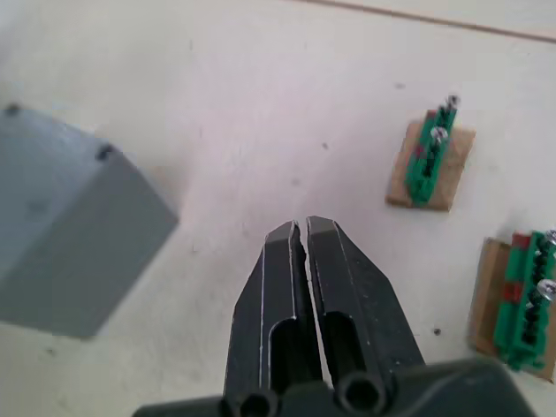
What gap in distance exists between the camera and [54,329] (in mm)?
131

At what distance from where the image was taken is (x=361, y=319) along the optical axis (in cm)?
6.1

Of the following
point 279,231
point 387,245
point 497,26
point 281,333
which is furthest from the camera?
point 497,26

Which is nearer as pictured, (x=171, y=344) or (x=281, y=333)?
(x=281, y=333)

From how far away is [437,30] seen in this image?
0.204 meters

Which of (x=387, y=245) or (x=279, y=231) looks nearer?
(x=279, y=231)

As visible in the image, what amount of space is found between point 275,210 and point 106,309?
84 mm

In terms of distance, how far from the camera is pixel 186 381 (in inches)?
5.10

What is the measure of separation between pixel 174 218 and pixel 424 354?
0.390ft

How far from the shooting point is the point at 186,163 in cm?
17.4

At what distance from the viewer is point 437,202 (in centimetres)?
14.7

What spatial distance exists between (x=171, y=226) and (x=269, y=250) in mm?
89

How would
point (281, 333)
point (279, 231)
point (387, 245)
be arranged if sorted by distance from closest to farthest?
1. point (281, 333)
2. point (279, 231)
3. point (387, 245)

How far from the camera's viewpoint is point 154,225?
15.2 centimetres

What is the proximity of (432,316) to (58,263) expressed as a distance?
137 millimetres

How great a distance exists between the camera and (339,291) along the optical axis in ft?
0.220

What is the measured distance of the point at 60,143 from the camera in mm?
126

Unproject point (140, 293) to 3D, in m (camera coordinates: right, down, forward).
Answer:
(-0.058, 0.036, 0.147)

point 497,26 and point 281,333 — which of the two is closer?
point 281,333

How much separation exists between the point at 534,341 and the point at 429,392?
0.093 meters

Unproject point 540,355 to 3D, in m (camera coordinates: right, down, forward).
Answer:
(0.086, 0.048, 0.112)

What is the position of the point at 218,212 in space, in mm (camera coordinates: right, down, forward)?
(-27, 2, 161)

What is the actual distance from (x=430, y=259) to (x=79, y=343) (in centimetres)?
14.7
